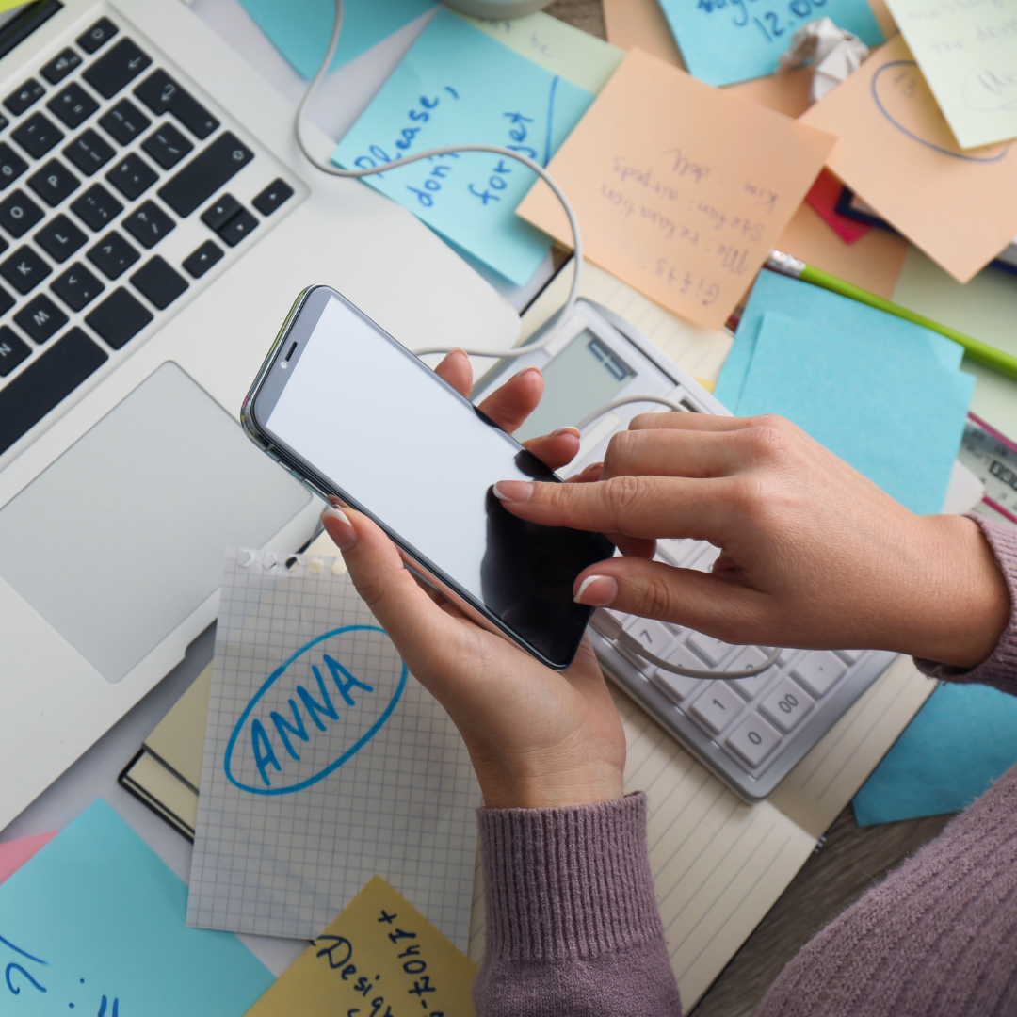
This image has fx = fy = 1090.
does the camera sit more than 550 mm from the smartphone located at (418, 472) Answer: No.
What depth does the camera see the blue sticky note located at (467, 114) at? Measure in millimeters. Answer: Roughly 414 mm.
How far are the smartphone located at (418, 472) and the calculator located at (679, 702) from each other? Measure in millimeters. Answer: Roughly 120 mm.
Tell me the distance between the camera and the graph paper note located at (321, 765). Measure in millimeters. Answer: Roughly 355 mm.
